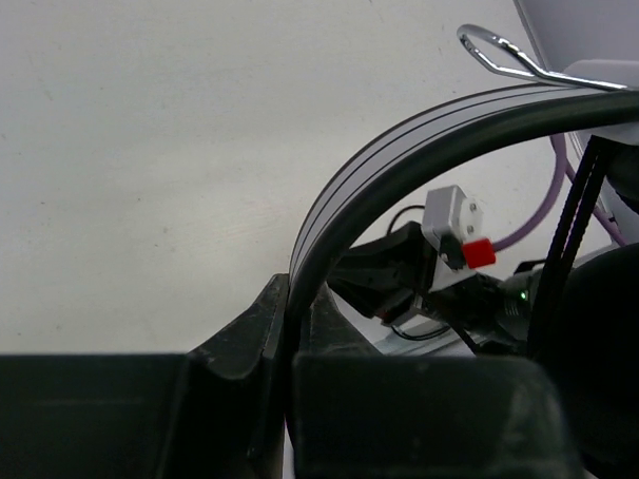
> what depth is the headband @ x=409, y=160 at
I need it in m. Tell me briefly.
Looks like 0.09m.
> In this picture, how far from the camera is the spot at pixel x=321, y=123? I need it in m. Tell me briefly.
Its depth is about 0.55m.
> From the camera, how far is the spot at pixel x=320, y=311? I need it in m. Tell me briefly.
0.11m or so.
